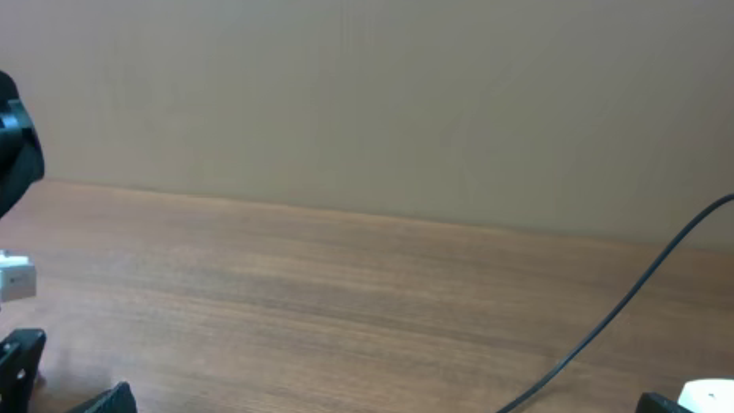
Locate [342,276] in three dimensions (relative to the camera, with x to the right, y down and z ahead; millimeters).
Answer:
(-24, 70, 510)

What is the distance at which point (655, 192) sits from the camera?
21.95 inches

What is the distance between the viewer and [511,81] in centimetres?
55.7

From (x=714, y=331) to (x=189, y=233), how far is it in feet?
1.78

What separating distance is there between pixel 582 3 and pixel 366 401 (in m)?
0.43

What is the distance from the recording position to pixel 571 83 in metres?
0.54

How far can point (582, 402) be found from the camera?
344mm

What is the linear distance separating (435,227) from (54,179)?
0.58 metres

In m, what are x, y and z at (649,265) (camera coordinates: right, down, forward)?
(0.295, 0.061, 0.522)

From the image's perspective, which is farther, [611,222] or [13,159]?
[611,222]

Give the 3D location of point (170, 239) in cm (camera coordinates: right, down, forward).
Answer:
(-22.4, 3.8, 59.2)

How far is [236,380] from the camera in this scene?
1.220 feet

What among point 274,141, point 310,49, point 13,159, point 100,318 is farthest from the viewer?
point 274,141

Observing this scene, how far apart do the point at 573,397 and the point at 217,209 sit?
48.3cm

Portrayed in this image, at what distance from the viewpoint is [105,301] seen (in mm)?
473

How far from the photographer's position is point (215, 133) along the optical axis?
681 mm

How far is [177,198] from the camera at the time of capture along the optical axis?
713mm

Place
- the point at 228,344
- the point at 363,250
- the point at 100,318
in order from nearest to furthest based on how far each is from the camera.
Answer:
the point at 228,344 → the point at 100,318 → the point at 363,250

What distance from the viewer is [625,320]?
1.421 ft

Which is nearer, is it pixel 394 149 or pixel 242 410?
pixel 242 410

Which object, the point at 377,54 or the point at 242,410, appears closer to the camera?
the point at 242,410

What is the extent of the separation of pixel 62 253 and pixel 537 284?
0.50m

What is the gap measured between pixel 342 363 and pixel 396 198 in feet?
0.96
